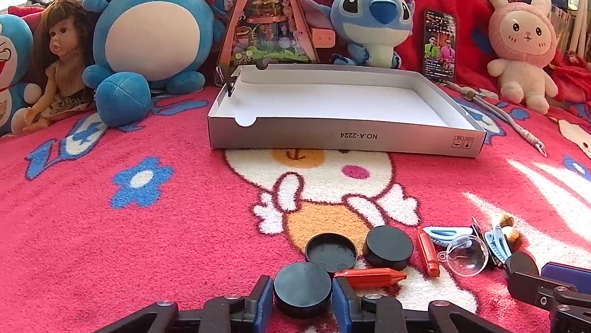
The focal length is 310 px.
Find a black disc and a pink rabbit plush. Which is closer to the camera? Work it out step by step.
Black disc: at (332, 253), depth ≈ 20.0 cm
Pink rabbit plush: at (521, 32), depth ≈ 44.4 cm
Depths: 20.0 < 44.4
Closer to the camera: black disc
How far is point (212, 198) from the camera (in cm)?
24.3
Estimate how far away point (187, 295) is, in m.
0.171
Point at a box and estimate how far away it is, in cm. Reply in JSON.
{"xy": [277, 106], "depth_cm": 38.6}
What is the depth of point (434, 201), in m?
0.254
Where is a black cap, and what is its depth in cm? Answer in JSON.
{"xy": [387, 245], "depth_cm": 19.6}
